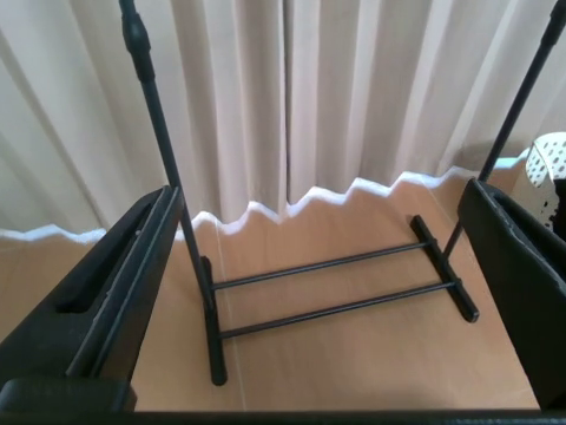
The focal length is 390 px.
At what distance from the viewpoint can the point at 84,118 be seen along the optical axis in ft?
3.261

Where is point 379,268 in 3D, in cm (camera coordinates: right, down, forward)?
(31.1, 18.0, 123.8)

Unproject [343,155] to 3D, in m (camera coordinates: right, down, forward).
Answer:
(0.201, -0.191, 1.271)

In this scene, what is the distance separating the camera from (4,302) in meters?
1.169

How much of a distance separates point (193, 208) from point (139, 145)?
0.989 feet

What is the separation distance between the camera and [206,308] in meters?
1.083

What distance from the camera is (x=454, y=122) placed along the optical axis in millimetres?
1294

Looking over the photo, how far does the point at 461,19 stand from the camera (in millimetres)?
1060

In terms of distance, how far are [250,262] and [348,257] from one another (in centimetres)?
31.9

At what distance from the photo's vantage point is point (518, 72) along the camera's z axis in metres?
1.204

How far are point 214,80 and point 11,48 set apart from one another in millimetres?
432

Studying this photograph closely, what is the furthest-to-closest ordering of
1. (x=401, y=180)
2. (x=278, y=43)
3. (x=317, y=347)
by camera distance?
(x=401, y=180), (x=317, y=347), (x=278, y=43)

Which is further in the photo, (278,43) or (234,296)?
(234,296)

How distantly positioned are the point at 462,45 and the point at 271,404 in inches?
44.53

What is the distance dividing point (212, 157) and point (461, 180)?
0.990 meters

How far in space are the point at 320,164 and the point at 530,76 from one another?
0.707m

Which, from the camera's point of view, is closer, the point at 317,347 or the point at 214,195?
the point at 317,347

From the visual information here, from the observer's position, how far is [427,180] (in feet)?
4.901

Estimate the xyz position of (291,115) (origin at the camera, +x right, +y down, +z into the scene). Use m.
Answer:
(0.025, -0.275, 1.084)

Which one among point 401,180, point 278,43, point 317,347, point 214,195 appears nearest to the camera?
point 278,43

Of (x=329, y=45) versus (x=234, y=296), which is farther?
(x=234, y=296)

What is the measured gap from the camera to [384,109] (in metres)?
1.219

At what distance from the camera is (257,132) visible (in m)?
1.149
